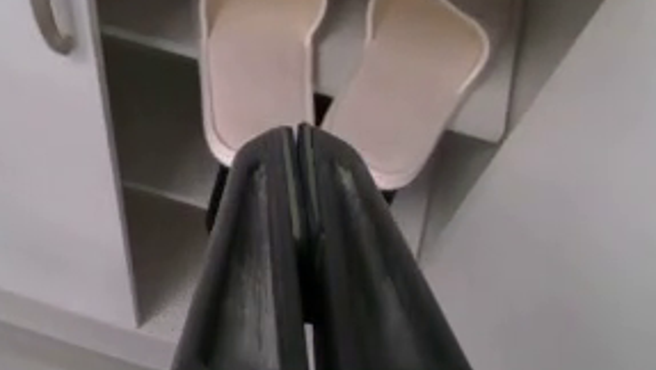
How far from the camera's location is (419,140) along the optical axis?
0.506m

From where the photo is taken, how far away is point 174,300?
0.894 meters

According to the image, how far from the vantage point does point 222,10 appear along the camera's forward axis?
525 millimetres

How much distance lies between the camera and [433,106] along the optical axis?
20.28 inches

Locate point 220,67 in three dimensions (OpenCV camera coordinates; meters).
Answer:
(-0.075, -0.081, 0.507)

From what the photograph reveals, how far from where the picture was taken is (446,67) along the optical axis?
1.720ft

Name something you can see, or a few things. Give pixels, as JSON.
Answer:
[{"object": "beige slippers", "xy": [264, 23]}, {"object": "open door", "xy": [638, 286]}]

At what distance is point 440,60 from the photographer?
1.723 feet

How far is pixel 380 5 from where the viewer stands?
0.529 m

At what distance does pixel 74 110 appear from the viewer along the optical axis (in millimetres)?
558

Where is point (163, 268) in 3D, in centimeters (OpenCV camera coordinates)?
(-20.7, 10.3, 90.7)
